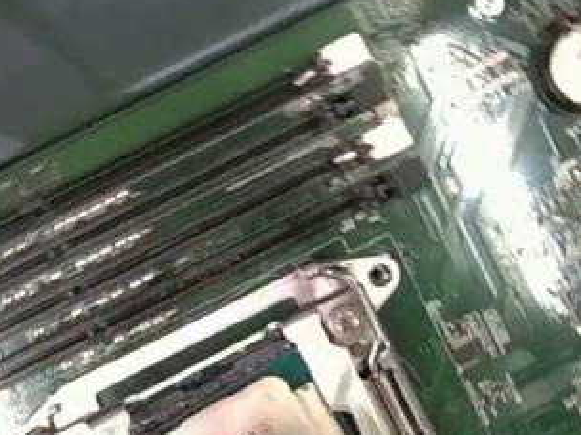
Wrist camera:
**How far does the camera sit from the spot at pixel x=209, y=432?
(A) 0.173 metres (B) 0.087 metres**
(A) 0.173 metres

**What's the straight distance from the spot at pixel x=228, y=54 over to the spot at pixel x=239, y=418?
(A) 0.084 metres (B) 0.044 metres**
(A) 0.084 metres

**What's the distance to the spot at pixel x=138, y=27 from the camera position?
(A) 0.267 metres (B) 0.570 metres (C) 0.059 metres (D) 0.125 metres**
(D) 0.125 metres

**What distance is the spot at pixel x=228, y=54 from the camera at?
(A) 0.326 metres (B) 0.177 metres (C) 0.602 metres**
(B) 0.177 metres

